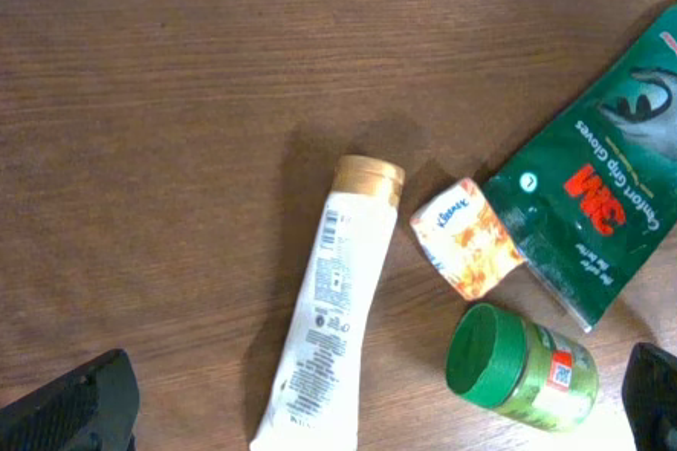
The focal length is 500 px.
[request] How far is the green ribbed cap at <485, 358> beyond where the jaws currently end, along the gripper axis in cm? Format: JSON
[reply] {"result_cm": 17.0}
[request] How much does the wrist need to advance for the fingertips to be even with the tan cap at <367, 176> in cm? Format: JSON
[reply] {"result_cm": 22.6}
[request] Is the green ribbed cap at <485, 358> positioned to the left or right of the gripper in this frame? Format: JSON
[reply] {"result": "right"}
